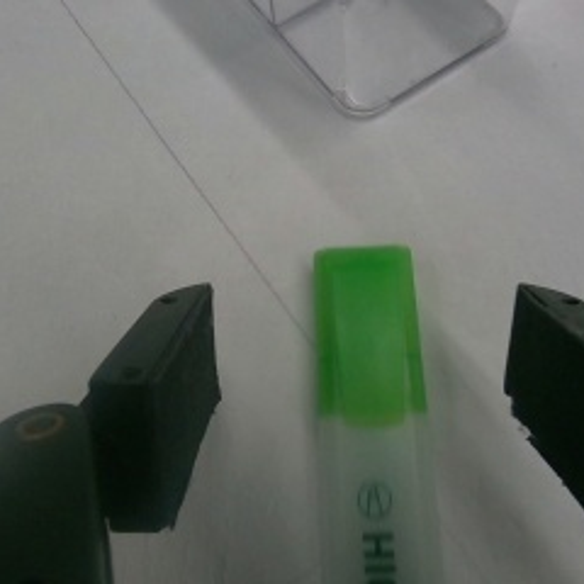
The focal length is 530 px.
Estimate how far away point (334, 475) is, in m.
0.110
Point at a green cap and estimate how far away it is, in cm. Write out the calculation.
Pixel: (368, 334)
Opposite edges: (366, 250), (373, 425)
Apparent span = √((373 − 366)² + (425 − 250)²) = 175 px
Actual span ≈ 4.0 cm
Distance = focal length × actual span ÷ apparent span = 530 × 4.0 ÷ 175 = 12.1 cm
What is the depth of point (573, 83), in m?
0.152
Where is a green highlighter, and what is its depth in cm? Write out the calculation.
Pixel: (378, 517)
Opposite edges: (319, 418), (423, 414)
Apparent span = √((423 − 319)² + (418 − 414)²) = 104 px
Actual span ≈ 2.2 cm
Distance = focal length × actual span ÷ apparent span = 530 × 2.2 ÷ 104 = 11.2 cm
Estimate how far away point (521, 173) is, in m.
0.143
